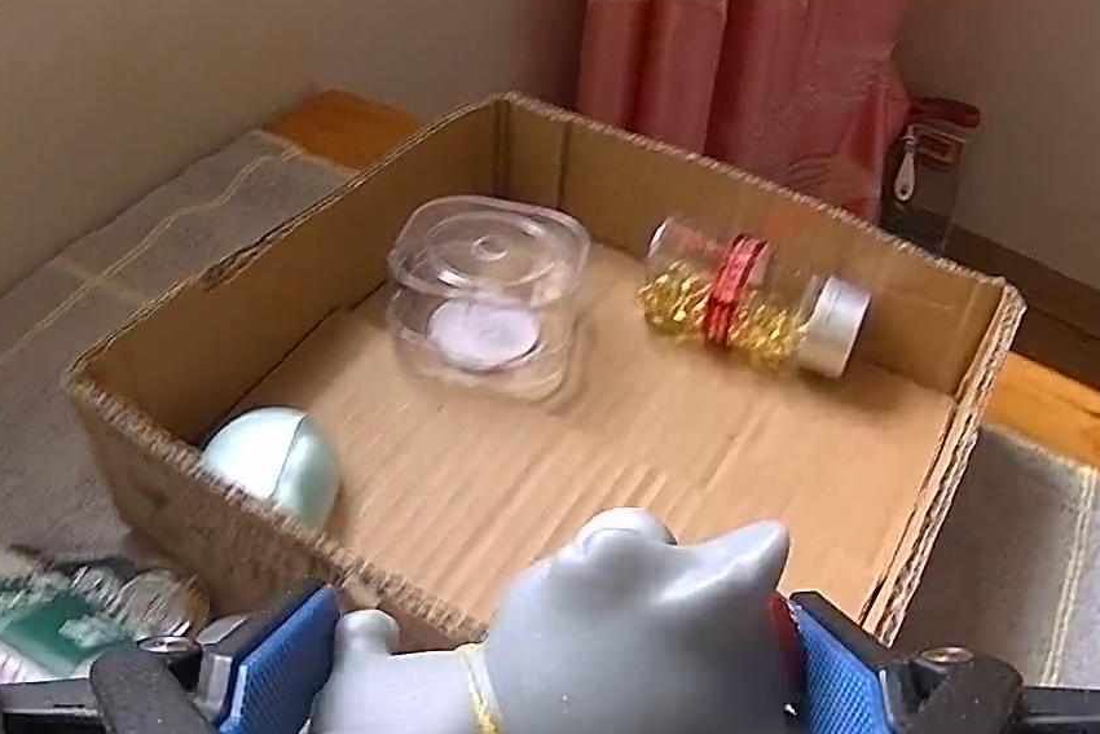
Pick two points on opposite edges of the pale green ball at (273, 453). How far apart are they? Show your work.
True span ≈ 4.7 cm
Edge pixels: (224, 424), (338, 491)
Span in the image = √((338 - 224)² + (491 - 424)²) = 132 px
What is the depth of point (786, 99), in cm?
90.2
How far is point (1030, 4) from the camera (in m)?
1.137
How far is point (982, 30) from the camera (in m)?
1.198
